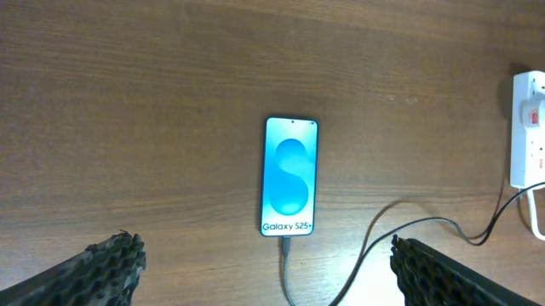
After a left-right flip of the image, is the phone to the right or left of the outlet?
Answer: right
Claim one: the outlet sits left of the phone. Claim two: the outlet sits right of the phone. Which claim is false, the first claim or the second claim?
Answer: the first claim
